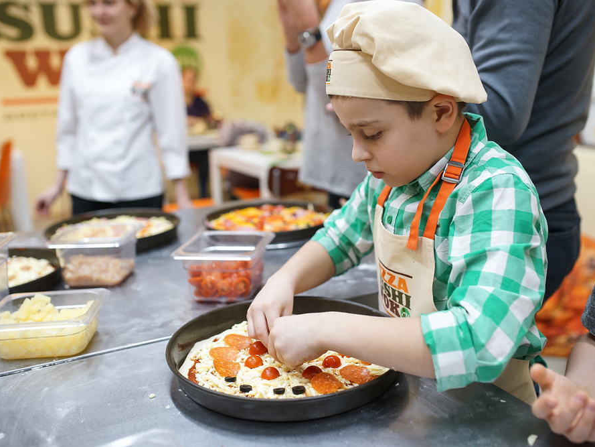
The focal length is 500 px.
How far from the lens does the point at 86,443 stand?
823mm

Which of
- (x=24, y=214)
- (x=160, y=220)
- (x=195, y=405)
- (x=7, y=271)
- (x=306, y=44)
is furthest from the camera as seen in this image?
(x=24, y=214)

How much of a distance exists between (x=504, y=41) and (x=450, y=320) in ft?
2.35

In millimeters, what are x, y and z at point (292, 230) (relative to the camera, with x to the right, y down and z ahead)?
(-17, 25, 1826)

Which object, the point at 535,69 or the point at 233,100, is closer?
the point at 535,69

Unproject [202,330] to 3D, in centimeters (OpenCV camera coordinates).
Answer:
(-22, 25, 115)

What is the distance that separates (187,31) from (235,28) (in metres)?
0.71

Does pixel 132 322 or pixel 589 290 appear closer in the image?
pixel 132 322

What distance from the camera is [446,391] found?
3.01 ft

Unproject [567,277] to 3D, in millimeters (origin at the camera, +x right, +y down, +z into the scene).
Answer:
(1434, 288, 2598)

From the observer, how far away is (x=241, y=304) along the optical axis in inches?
48.1

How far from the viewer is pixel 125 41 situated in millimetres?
2645

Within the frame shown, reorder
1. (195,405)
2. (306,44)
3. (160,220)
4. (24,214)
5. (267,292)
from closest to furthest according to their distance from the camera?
(195,405), (267,292), (306,44), (160,220), (24,214)

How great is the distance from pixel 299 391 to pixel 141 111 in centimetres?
210

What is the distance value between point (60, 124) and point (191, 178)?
4577 mm

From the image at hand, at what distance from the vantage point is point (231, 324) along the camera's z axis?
1213mm

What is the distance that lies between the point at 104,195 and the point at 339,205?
1.29 metres

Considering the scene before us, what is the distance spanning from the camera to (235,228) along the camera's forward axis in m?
1.89

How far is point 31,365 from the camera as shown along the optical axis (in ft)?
3.59

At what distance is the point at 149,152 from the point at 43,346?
1.74 m

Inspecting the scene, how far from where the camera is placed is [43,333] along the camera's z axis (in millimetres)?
1106

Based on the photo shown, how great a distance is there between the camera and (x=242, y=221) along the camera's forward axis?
79.8 inches

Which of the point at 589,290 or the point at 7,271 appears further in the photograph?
the point at 589,290
